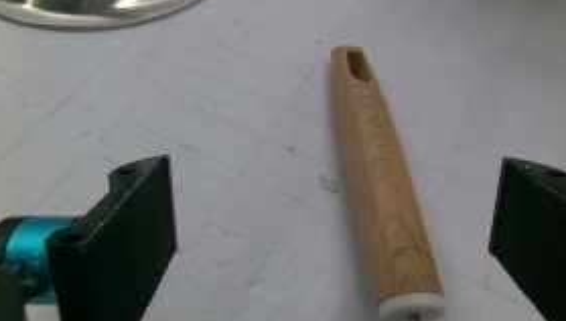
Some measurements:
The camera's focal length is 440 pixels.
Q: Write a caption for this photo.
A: A robot gripper's black fingers frame a wooden handle on a marked white tabletop.
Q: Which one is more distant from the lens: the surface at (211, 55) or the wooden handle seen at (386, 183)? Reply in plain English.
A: For the surface at (211, 55) versus the wooden handle seen at (386, 183), the deeper object is the surface at (211, 55).
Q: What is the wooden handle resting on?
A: The wooden handle is resting on a scuffed white surface.
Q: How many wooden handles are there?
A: Just one.
